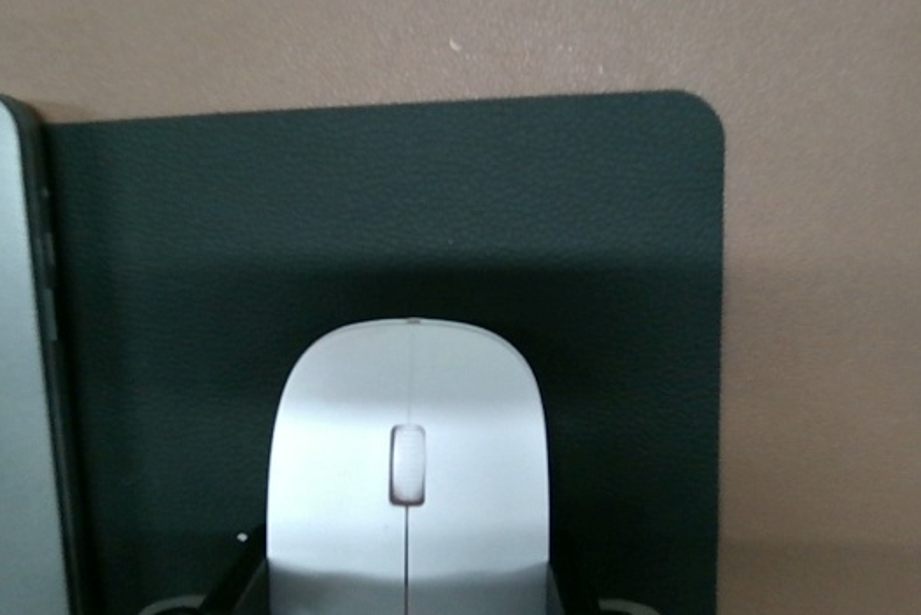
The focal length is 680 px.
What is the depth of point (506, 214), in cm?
14.7
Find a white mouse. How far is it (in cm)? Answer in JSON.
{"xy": [407, 516], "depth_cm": 14.2}
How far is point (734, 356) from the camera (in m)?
0.150
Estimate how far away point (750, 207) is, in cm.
14.6
